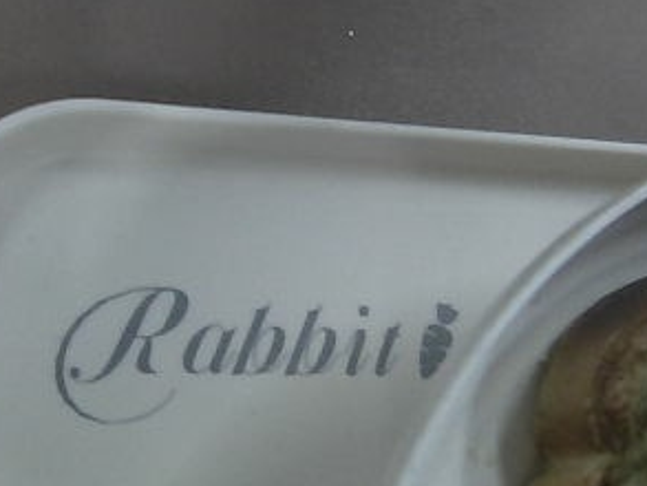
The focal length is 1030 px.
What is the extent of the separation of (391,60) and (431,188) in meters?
0.031

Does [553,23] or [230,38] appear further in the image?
[553,23]

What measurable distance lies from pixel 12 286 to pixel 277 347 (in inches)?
2.18

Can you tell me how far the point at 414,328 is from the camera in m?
0.226

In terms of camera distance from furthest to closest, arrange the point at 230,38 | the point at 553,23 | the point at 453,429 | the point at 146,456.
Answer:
the point at 553,23, the point at 230,38, the point at 146,456, the point at 453,429

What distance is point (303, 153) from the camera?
22.1cm

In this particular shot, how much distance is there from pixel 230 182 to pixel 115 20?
0.042 m

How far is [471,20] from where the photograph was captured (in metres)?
0.247

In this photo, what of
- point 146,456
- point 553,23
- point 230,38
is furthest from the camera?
point 553,23

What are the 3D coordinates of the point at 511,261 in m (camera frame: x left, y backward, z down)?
(-0.042, -0.237, 0.004)

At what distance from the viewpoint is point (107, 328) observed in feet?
0.666

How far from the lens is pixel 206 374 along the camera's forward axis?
0.683 ft

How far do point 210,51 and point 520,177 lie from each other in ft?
0.251

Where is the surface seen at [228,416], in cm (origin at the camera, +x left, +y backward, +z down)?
(1.9, -20.9, 3.5)

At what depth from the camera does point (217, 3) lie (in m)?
0.225

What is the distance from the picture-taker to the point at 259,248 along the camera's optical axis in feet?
0.709

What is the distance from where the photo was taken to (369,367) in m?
0.221

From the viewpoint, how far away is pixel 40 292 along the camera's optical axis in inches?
7.86

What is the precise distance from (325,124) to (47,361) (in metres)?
0.076

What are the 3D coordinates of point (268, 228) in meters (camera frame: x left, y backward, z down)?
(0.012, -0.218, -0.003)

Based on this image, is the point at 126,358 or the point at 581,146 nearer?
the point at 126,358

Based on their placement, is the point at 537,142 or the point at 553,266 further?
the point at 537,142

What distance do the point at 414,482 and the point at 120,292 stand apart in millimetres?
71
